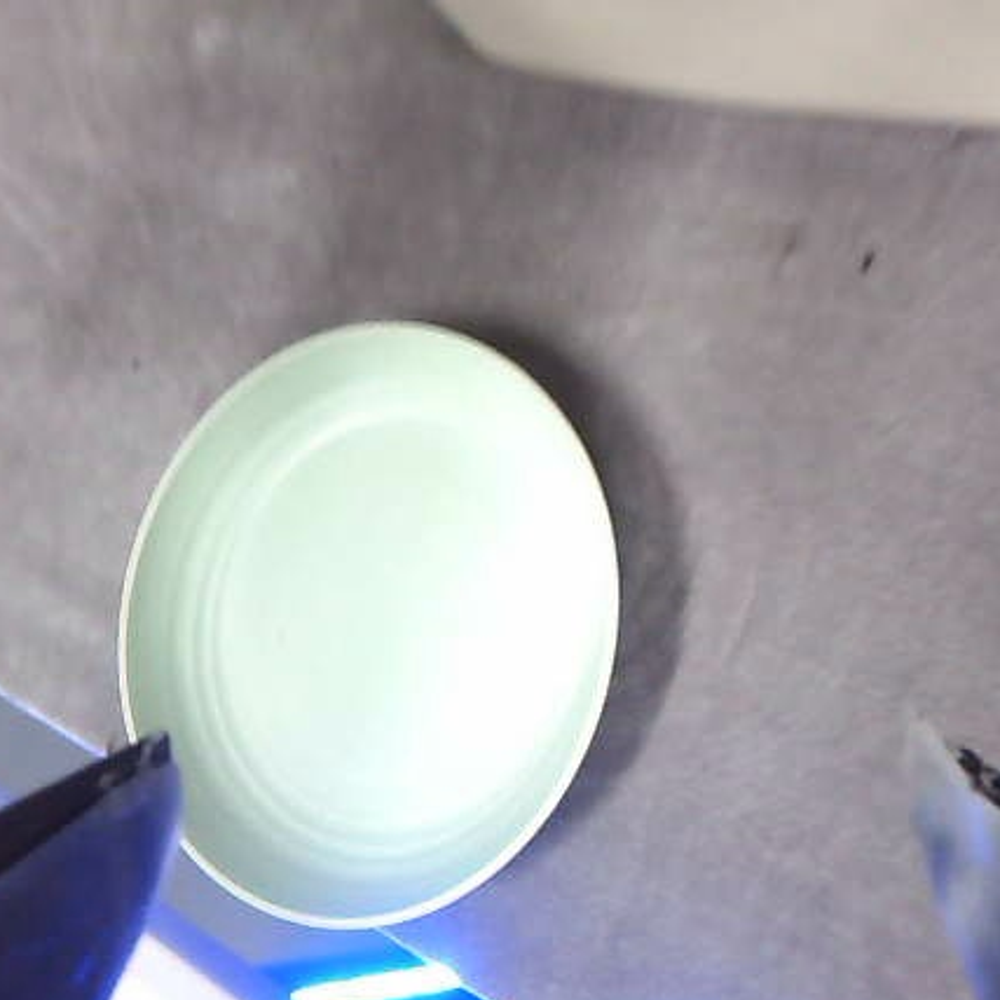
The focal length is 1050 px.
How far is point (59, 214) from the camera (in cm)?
48.2
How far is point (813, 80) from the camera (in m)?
0.29
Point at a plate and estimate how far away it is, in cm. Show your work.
Position in the image: (373, 619)
Endpoints: (294, 347), (440, 907)
Size in the image = √((440 − 294)² + (907 − 347)²) = 579 px
True size ≈ 19.5 cm
Depth = focal length × true size ÷ size in the image = 1050 × 19.5 ÷ 579 = 35.4 cm
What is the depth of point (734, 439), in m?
0.32
